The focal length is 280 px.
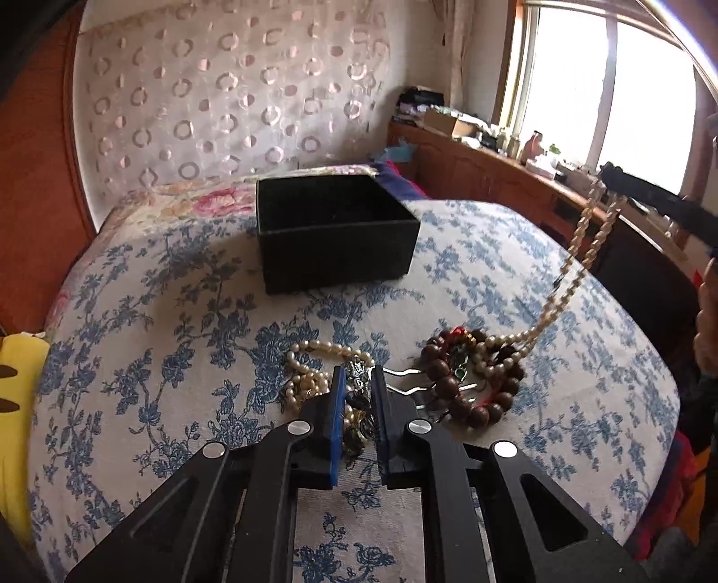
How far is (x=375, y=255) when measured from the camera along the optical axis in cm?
22.0

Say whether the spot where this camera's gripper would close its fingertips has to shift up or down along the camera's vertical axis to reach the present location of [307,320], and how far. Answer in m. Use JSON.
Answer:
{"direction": "up", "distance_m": 0.024}

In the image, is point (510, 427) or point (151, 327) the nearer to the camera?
point (510, 427)

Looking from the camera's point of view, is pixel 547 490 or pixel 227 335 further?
pixel 227 335

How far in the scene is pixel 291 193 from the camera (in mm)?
276

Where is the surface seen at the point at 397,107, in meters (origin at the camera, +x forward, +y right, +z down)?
(1.847, 0.322, -1.641)

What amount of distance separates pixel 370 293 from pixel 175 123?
2033mm

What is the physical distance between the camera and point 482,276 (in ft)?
0.874

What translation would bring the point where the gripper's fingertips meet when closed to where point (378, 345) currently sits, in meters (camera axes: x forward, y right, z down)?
(0.060, 0.014, -0.006)

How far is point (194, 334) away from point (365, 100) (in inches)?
87.33

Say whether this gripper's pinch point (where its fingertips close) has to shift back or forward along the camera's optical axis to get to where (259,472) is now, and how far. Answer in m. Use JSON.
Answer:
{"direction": "back", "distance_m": 0.074}

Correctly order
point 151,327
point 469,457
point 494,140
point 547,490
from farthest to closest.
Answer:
point 494,140, point 151,327, point 469,457, point 547,490

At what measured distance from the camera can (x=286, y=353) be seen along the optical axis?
0.581 feet

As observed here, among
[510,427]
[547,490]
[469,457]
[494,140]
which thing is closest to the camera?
[547,490]

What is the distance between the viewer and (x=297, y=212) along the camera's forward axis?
0.944 ft

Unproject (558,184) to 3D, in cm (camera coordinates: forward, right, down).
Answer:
(106.1, 104.9, -63.0)

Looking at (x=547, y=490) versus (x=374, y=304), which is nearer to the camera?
(x=547, y=490)

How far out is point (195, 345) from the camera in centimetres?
17.1

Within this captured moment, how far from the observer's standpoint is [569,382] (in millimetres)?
175

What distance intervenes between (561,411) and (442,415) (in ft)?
0.338

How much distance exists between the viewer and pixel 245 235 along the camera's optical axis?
10.95 inches

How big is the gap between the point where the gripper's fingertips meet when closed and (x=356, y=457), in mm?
47

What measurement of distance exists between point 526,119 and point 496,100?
0.253 meters

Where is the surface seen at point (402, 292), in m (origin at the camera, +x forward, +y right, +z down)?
(0.233, 0.038, -0.011)

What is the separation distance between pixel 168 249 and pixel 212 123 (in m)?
1.832

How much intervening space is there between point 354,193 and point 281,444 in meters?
0.283

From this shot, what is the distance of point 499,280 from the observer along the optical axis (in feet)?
0.872
